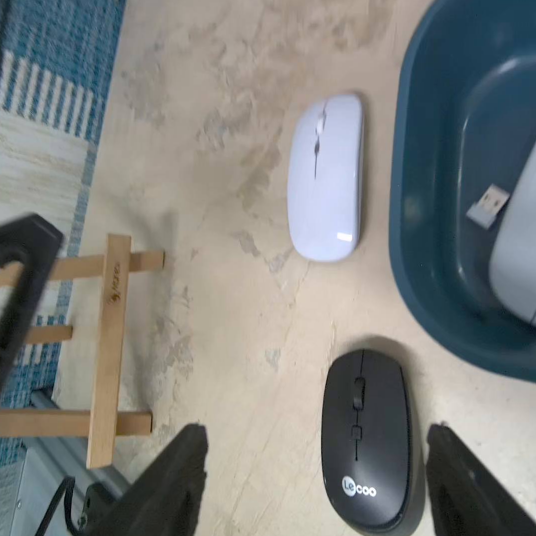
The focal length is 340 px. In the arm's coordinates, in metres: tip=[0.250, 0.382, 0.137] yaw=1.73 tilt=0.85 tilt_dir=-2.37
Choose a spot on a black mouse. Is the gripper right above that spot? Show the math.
Black mouse: pixel (373, 472)
Going straight down, the gripper lands at: (435, 386)
Offset right in the picture ~ -0.029 m
Offset up in the picture ~ -0.041 m
Picture right, in the arm's axes = (cos(yaw), sin(yaw)) = (cos(1.73), sin(1.73)) = (-0.159, 0.987)
Picture up, in the arm's axes = (-sin(yaw), cos(yaw)) = (-0.987, -0.159)
Move = offset right * picture right + offset up * picture up = -0.029 * (-0.159, 0.987) + (-0.041) * (-0.987, -0.159) = (0.045, -0.022) m
Goal = tip + move = (0.250, 0.382) + (0.045, -0.022) = (0.295, 0.360) m
Distance to move = sqrt(0.045**2 + (-0.022)**2) = 0.050 m
Lined up (within 0.02 m)? 0.050 >= 0.02, so no
